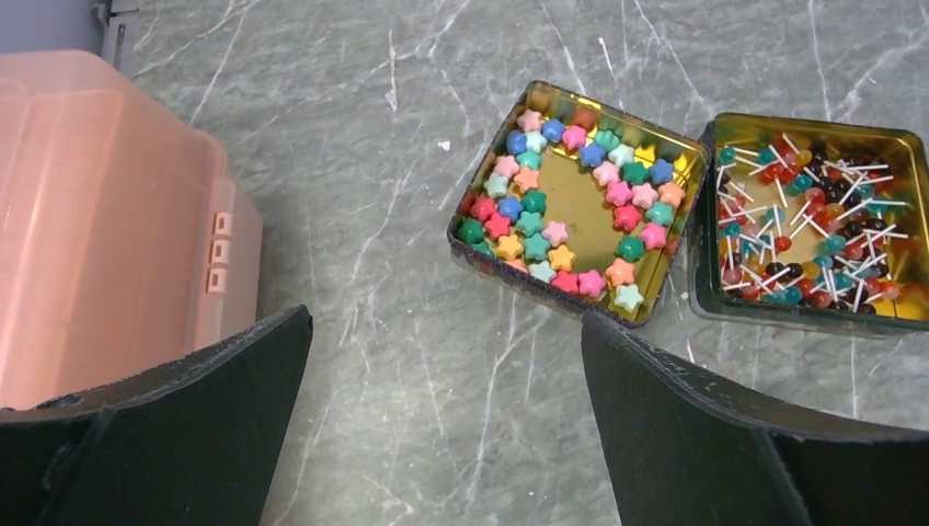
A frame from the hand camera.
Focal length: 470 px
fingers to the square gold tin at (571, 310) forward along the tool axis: 0.135m.
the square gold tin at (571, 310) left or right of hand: Right.
